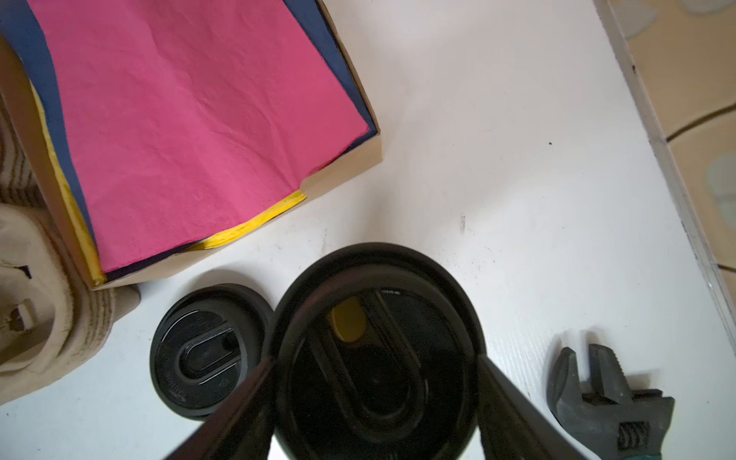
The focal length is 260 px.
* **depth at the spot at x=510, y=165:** 8.8 inches.
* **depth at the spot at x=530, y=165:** 8.8 inches.
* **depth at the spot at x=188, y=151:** 6.5 inches.
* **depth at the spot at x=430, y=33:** 9.2 inches.
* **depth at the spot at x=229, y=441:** 2.6 inches.
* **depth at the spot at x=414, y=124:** 8.9 inches.
